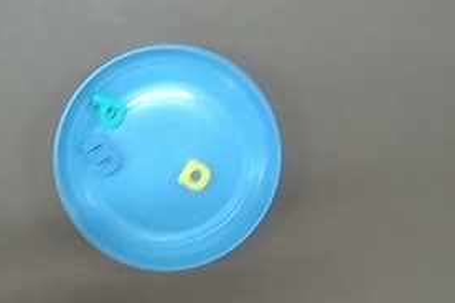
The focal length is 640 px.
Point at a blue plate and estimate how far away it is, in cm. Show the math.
Position in the image: (165, 142)
Edge pixels: (53, 157), (281, 157)
Apparent size = 281 - 53 = 228 px
Actual size ≈ 19.8 cm
Distance from the camera = focal length × actual size / apparent size = 640 × 19.8 / 228 = 55.6 cm
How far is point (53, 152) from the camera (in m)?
0.57
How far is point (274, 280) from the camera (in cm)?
60.1
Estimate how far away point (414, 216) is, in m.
0.60
